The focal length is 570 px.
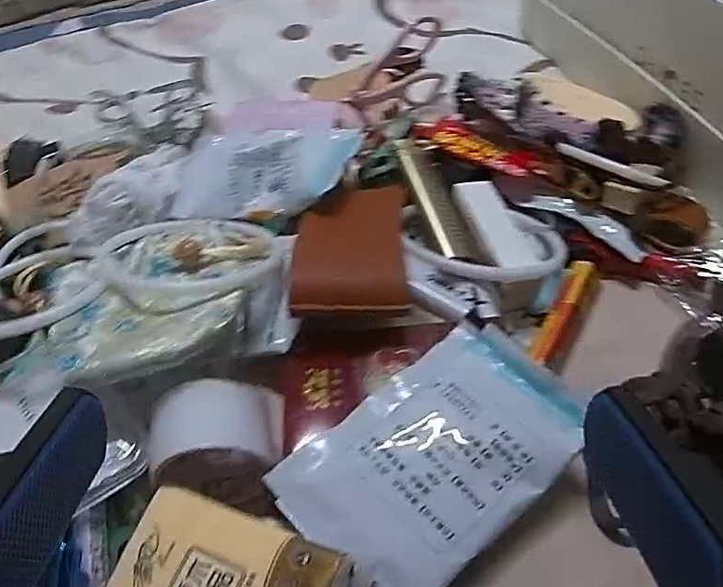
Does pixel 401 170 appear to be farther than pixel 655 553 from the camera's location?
Yes

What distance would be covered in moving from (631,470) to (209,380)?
140 mm

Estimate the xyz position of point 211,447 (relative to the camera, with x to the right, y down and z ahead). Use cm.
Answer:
(-4.7, 5.0, 17.5)

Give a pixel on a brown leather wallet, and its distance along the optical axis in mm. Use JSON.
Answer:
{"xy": [351, 254], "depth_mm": 221}

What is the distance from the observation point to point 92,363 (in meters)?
0.17

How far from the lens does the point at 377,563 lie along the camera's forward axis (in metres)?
0.16

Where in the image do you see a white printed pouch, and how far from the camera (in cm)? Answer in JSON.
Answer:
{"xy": [434, 471], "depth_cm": 17.3}

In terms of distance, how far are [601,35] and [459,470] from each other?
325mm

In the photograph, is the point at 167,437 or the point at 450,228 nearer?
the point at 167,437

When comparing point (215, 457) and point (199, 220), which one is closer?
point (215, 457)

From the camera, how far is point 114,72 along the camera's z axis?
1.361ft

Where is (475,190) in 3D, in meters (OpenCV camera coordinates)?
(0.054, -0.048, 0.264)

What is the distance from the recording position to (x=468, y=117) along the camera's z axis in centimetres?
31.3

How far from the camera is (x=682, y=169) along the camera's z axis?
12.25 inches

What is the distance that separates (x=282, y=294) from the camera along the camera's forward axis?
22.9 centimetres

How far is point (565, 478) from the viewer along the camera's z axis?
195 mm

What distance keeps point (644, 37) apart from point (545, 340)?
0.747ft

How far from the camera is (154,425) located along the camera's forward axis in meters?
0.18

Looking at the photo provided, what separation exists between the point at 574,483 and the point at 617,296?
0.330 ft
